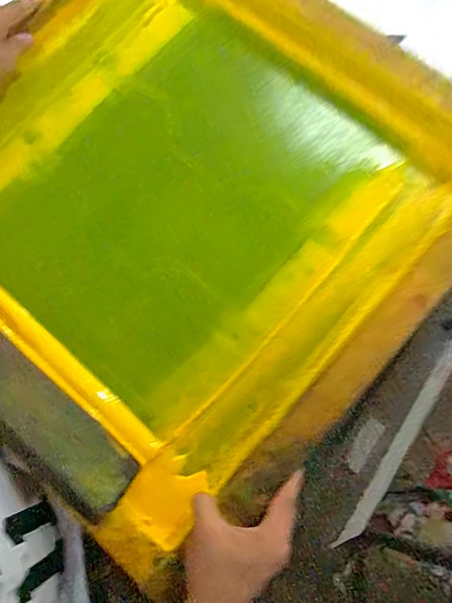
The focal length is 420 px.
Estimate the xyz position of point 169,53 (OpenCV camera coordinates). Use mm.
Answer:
(-91, -346, 638)

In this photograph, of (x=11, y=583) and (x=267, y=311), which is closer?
(x=11, y=583)

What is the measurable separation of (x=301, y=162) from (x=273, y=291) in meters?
0.187

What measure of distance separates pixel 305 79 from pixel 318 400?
0.461 meters

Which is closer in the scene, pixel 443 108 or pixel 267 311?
pixel 267 311

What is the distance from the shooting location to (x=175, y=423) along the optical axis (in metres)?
0.463

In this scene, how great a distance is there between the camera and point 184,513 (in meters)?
0.430

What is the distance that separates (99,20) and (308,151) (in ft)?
1.157

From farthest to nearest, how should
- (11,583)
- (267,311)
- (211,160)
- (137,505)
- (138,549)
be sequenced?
(211,160) → (267,311) → (137,505) → (138,549) → (11,583)

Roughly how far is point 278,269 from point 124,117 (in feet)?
0.968

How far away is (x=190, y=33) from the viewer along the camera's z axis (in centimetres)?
65.0

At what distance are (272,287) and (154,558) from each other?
1.080 feet

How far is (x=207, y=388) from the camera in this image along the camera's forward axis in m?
0.485

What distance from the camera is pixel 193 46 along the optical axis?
64.4 cm

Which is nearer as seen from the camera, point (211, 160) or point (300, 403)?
point (300, 403)

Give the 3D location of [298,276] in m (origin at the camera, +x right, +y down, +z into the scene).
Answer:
(0.077, -0.025, 0.546)

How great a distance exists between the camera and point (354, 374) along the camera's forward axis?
0.474 meters

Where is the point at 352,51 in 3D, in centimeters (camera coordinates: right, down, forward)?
(14.7, -31.4, 63.3)

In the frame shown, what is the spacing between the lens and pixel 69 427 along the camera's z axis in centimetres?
40.0

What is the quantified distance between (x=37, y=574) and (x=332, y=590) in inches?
22.59

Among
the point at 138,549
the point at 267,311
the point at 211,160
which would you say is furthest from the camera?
the point at 211,160

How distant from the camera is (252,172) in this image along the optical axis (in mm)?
591

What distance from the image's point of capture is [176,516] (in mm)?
426
